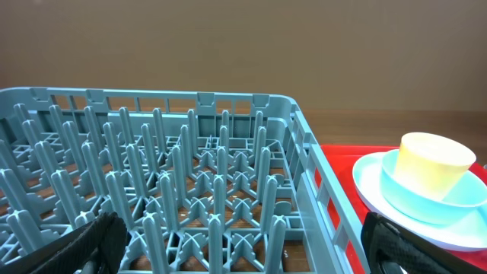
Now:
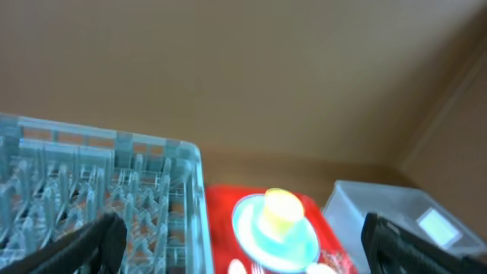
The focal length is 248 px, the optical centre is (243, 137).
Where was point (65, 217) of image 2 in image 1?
[155, 184]
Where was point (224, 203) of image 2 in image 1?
[338, 165]
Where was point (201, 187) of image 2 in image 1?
[309, 133]
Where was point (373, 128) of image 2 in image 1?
out of view
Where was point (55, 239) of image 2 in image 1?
[146, 206]
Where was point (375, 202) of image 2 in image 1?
out of view
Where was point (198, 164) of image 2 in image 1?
[298, 112]
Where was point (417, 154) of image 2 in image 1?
out of view
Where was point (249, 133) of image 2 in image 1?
[347, 87]
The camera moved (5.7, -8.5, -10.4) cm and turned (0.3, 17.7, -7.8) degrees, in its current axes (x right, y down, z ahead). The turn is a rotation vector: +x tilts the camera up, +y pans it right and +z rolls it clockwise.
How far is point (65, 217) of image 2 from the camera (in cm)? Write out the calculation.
Match in image 1: (155, 184)
Lens distortion: small
Without the rotation = (155, 184) rotated by (-0.3, -17.7, 7.8) degrees = (47, 174)
Shift in y = 174 − 217 = -43 px
Pixels from centre = 174 − 137 = 37 px
Depth = (focal length × move down − pixels from centre × move ahead) / shift = (248 × (-8.5) − 37 × (-10.4)) / (-43) = (-2108 − (-384.8)) / (-43) = -1723.2 / (-43) = 40.1 cm
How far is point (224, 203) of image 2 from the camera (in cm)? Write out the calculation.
Match in image 1: (338, 165)
Lens distortion: small
Without the rotation = (338, 165) rotated by (-0.3, -17.7, 7.8) degrees = (253, 171)
Shift in y = 171 − 203 = -32 px
Pixels from centre = 171 − 137 = 34 px
Depth = (focal length × move down − pixels from centre × move ahead) / shift = (248 × (-8.5) − 34 × (-10.4)) / (-32) = (-2108 − (-353.6)) / (-32) = -1754.4 / (-32) = 54.8 cm
